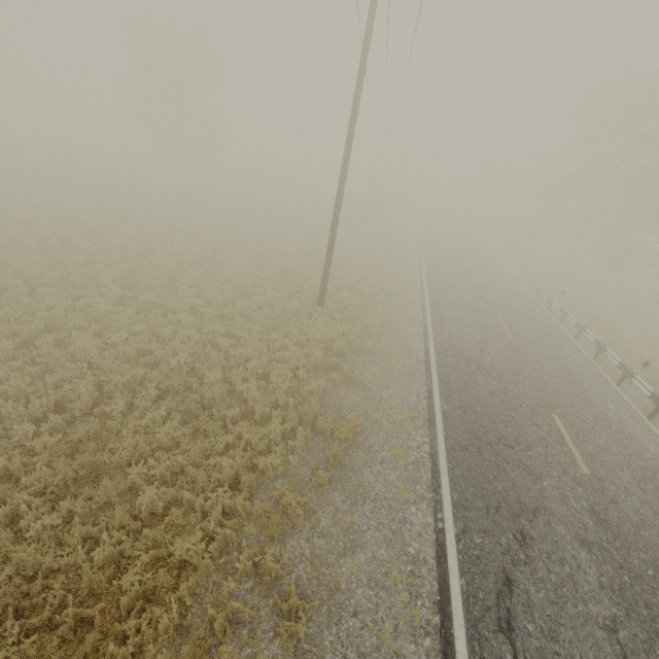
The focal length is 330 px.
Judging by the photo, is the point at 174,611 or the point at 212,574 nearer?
the point at 174,611

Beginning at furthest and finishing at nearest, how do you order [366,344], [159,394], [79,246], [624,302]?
1. [624,302]
2. [79,246]
3. [366,344]
4. [159,394]

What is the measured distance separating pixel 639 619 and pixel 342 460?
18.1 ft

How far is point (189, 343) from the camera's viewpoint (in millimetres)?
10406

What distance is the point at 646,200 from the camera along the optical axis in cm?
2630

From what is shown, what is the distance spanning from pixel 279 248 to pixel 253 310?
303 inches

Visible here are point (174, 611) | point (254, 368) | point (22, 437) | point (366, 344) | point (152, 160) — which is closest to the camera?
point (174, 611)

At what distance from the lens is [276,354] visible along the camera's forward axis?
10367mm

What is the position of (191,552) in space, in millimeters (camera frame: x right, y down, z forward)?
(-2157, 3473, 5133)

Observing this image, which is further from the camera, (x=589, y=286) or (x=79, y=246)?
(x=589, y=286)

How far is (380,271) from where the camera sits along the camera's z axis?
19.7 m

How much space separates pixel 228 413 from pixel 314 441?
2.19 metres

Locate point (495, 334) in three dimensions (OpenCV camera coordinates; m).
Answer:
(7.42, 0.21, 14.71)

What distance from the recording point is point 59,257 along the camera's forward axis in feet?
41.8

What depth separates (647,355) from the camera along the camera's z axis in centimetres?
1556

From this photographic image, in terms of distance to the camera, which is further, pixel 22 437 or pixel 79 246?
pixel 79 246

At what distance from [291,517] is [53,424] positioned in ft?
17.7

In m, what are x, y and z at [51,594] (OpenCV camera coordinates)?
(-3.73, 3.56, 4.43)

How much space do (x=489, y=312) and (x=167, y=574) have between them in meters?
16.7

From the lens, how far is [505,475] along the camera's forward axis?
7.71 m

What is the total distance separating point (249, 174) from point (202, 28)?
16774mm
